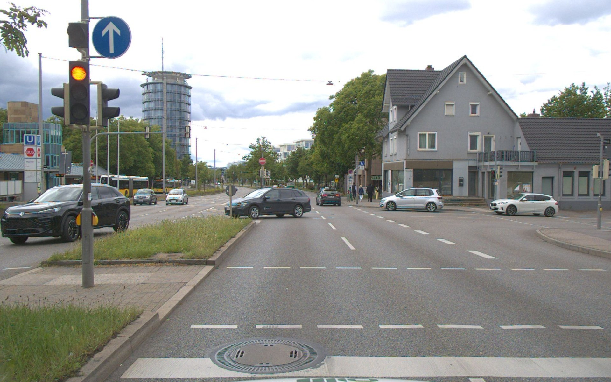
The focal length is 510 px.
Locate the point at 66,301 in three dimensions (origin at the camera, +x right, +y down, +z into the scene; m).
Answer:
(-2.76, 1.23, 5.82)

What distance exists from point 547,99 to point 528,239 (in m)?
42.6

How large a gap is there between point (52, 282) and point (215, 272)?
8.57ft

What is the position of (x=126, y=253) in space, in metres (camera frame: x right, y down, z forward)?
(-3.60, 1.23, 10.05)

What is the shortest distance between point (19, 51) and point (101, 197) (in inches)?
528

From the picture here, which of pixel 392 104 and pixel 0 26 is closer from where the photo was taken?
pixel 0 26

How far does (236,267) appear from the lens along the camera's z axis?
978 centimetres

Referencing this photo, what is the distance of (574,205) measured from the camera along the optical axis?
4030 cm

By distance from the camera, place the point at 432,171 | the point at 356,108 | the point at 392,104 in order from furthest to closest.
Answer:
the point at 356,108 → the point at 432,171 → the point at 392,104

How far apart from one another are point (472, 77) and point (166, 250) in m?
38.7

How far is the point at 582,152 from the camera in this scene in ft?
134

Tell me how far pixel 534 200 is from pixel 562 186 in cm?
788

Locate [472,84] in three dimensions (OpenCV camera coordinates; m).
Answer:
(13.88, -8.39, 43.95)

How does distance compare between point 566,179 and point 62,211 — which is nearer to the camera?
point 62,211

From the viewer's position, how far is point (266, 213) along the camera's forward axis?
2484 centimetres

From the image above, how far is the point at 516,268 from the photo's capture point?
33.4ft

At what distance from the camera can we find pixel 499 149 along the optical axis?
44205 millimetres

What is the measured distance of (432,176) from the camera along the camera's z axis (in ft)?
167

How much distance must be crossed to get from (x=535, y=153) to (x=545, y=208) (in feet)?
23.6

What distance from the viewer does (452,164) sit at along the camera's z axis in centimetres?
4389

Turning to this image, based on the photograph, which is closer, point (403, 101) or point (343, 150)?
point (403, 101)

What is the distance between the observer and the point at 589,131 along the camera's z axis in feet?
140

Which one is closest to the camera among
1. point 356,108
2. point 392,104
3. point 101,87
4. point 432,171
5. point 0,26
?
point 0,26
